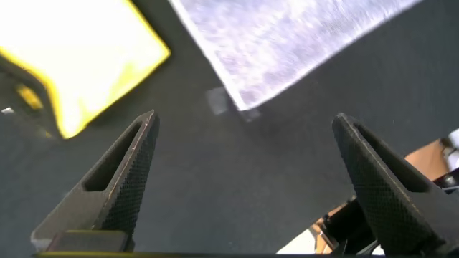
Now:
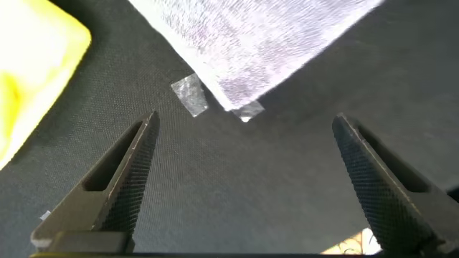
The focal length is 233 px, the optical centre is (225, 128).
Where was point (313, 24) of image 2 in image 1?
[291, 67]
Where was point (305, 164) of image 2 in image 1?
[283, 156]
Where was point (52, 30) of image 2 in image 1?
[156, 46]
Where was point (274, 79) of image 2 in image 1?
[269, 94]
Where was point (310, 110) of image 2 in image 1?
[288, 118]
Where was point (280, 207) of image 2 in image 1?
[265, 191]
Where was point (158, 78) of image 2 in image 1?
[199, 86]
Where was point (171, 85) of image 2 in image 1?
[206, 93]
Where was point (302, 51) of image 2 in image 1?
[285, 80]
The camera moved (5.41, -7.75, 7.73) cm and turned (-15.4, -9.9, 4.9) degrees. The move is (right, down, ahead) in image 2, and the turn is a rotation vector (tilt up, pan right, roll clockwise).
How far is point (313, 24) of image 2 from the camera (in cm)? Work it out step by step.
Same point in image 1: (291, 67)
Lens distortion: small
Corrected for the turn = (291, 67) rotated by (15.4, 9.9, -4.9) degrees = (339, -23)
Shift in y = -23 - 24 = -47 px
Pixels from centre = -23 - 128 = -151 px
Depth = (focal length * move down - pixels from centre * move ahead) / shift = (233 * (-7.75) - (-151) * 7.73) / (-47) = (-1805.75 - (-1167.23)) / (-47) = -638.52 / (-47) = 13.6 cm
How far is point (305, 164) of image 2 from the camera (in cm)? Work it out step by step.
Same point in image 1: (283, 156)
Lens distortion: small
Corrected for the turn = (283, 156) rotated by (15.4, 9.9, -4.9) degrees = (329, 85)
Shift in y = 85 - 164 = -79 px
Pixels from centre = 85 - 128 = -43 px
Depth = (focal length * move down - pixels from centre * move ahead) / shift = (233 * (-7.75) - (-43) * 7.73) / (-79) = (-1805.75 - (-332.39)) / (-79) = -1473.36 / (-79) = 18.7 cm
